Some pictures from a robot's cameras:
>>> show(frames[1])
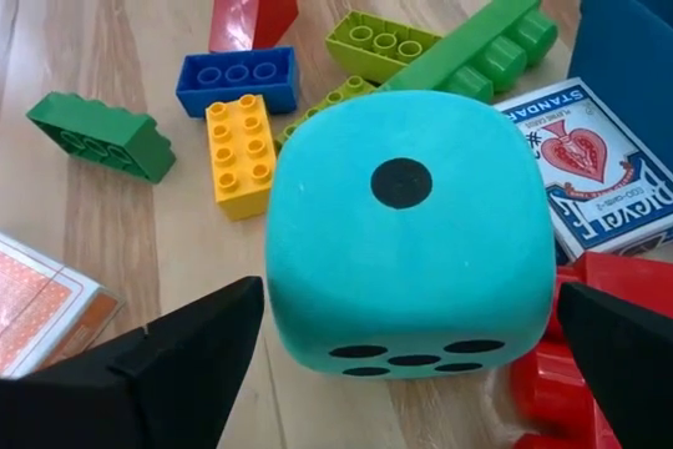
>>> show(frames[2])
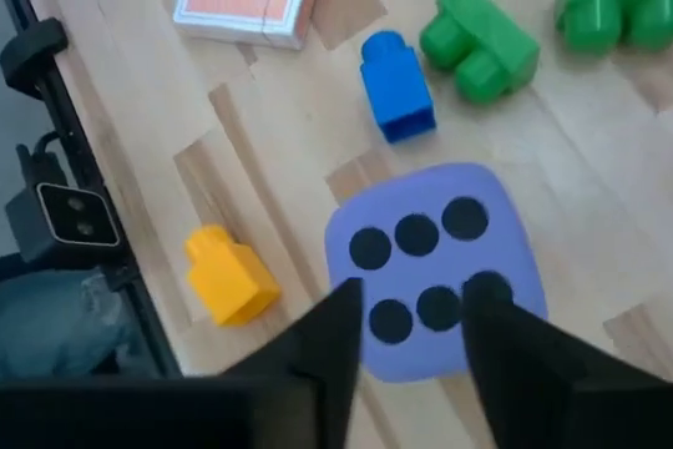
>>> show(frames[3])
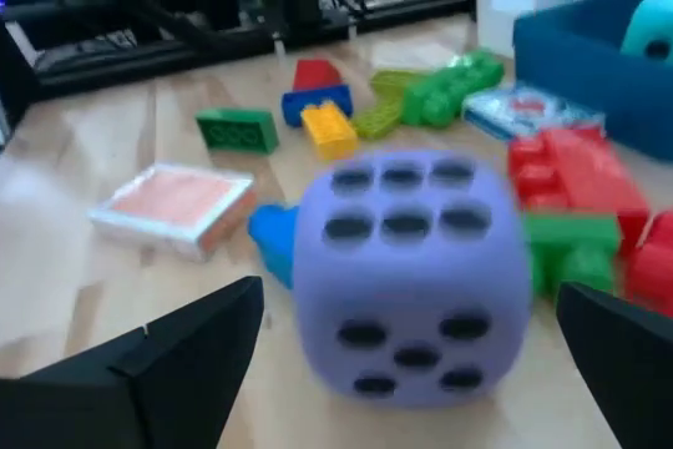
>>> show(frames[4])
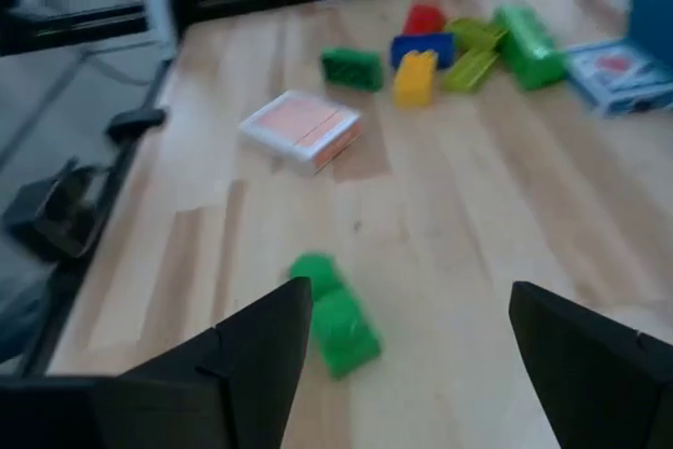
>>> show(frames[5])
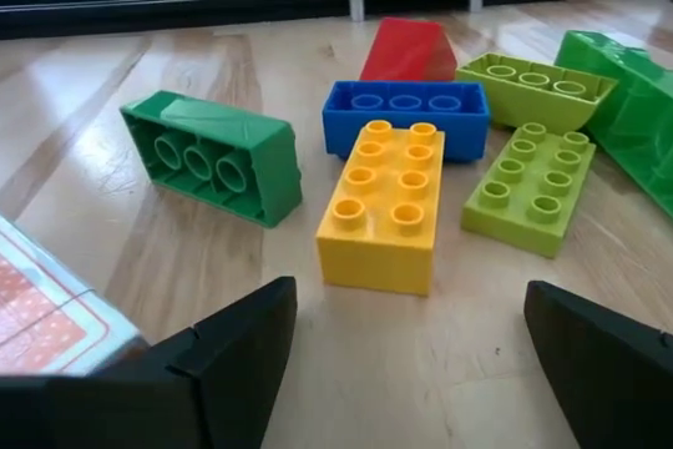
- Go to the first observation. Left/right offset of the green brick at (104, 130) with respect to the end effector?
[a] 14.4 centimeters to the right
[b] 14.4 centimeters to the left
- b
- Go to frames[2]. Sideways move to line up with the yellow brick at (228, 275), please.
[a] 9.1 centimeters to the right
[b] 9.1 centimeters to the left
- b
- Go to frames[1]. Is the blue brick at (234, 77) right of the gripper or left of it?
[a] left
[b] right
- a
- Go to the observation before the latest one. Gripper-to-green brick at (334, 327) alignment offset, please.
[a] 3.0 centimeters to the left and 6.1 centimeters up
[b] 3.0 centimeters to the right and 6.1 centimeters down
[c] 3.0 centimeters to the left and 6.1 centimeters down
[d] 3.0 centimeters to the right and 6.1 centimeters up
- c
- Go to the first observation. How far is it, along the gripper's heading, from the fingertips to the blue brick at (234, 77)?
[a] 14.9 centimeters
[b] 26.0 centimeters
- a
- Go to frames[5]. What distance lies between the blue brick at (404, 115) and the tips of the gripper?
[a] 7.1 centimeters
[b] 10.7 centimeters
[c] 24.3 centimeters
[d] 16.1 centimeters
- a
